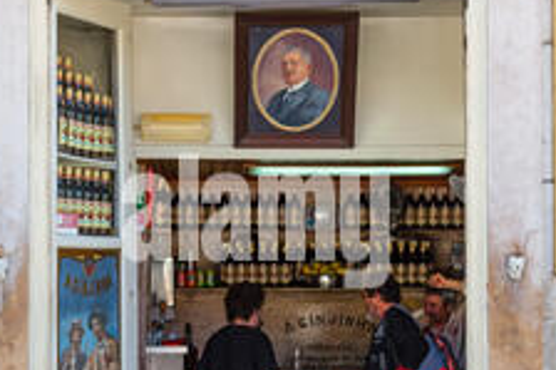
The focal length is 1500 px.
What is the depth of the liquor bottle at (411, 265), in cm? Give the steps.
Edge pixels: (413, 238), (412, 285)
Physical size: about 34.9 cm
Size in the image = sqrt((413 - 412)^2 + (285 - 238)^2) = 47 px
Distance = focal length * physical size / size in the image = 1500 * 34.9 / 47 = 1113.8 cm
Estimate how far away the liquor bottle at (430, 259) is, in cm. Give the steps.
Edge pixels: (428, 242), (428, 281)
Physical size: about 28.9 cm
Size in the image = 281 - 242 = 39 px
Distance = focal length * physical size / size in the image = 1500 * 28.9 / 39 = 1111.5 cm
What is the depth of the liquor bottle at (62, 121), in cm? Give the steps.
Edge pixels: (62, 84), (63, 150)
Physical size: about 33.6 cm
Size in the image = sqrt((63 - 62)^2 + (150 - 84)^2) = 66 px
Distance = focal length * physical size / size in the image = 1500 * 33.6 / 66 = 763.6 cm
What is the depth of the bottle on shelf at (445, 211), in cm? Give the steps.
Edge pixels: (446, 194), (445, 229)
Physical size: about 26.7 cm
Size in the image = sqrt((446 - 445)^2 + (229 - 194)^2) = 35 px
Distance = focal length * physical size / size in the image = 1500 * 26.7 / 35 = 1144.3 cm
